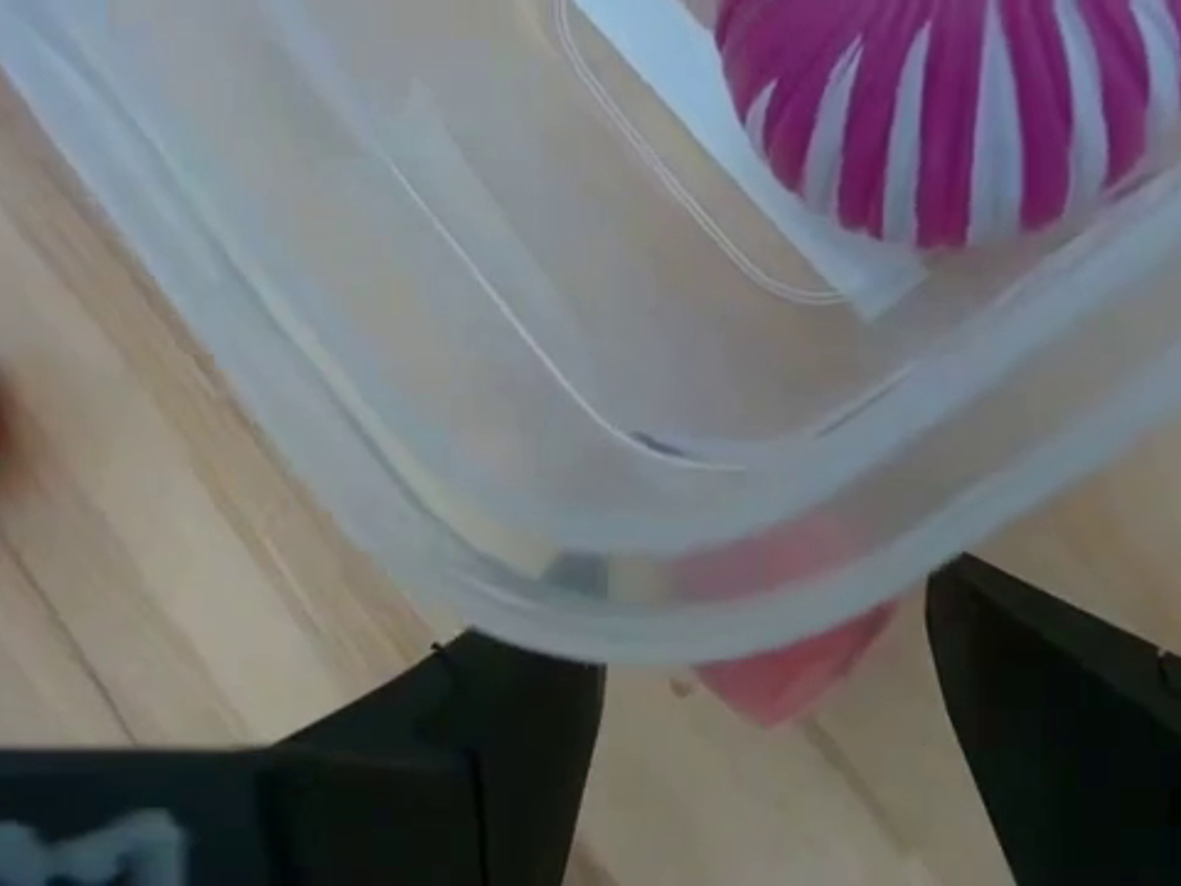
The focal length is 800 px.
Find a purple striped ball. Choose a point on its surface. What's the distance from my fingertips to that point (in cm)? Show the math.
Where the fingertips would meet: pixel (766, 582), depth ≈ 10.9 cm
Purple striped ball: pixel (950, 119), depth ≈ 8.2 cm
Ahead = object depth - fingertip depth = 8.2 - 10.9 = -2.7 cm
Right of the fingertips ≈ 1.7 cm
Down from the fingertips ≈ -5.2 cm
Total distance = √(ahead² + right² + down²) = √((-2.7)² + 1.7² + (-5.2)²) = 6.1 cm
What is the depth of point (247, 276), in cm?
15.1
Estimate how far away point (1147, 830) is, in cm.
6.1
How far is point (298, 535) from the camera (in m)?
0.151
